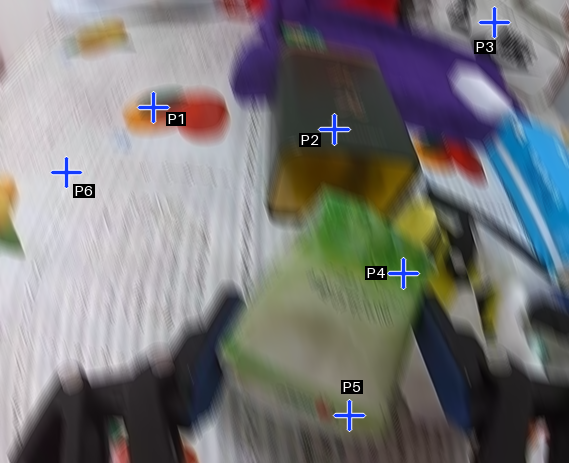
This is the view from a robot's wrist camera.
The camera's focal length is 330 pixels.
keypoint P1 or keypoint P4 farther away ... keypoint P1
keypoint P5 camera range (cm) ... 8
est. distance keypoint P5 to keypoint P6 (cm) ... 22
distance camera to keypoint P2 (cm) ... 16
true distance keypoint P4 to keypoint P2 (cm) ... 9
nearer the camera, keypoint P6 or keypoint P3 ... keypoint P6
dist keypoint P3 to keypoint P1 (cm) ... 49
